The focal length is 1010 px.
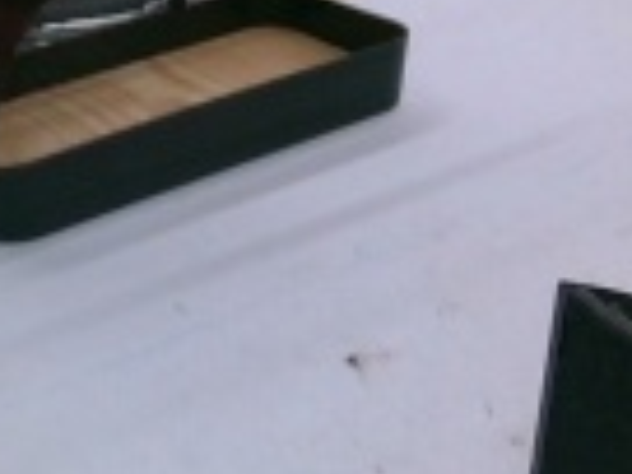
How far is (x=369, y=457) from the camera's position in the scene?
261 mm

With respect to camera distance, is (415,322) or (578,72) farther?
(578,72)

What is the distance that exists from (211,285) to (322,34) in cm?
18.9

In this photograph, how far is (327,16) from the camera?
0.472 m

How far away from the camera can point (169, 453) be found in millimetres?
259

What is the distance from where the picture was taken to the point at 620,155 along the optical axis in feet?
1.334

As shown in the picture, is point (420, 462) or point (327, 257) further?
point (327, 257)

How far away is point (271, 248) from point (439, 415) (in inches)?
3.66

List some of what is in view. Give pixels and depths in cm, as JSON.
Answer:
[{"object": "tray", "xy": [174, 164], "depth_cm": 37.3}]

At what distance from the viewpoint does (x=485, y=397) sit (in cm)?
28.4

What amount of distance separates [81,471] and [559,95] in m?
0.283

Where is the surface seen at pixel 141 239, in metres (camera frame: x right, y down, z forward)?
(-0.061, 0.001, 0.347)

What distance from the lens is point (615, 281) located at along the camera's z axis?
1.096 ft

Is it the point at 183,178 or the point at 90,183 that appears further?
the point at 183,178

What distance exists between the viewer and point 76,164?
34.3 cm

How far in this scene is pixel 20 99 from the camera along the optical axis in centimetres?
42.2

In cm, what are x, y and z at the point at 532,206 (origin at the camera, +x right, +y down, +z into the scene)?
(7.2, -1.0, 37.2)

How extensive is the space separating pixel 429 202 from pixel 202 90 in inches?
4.60
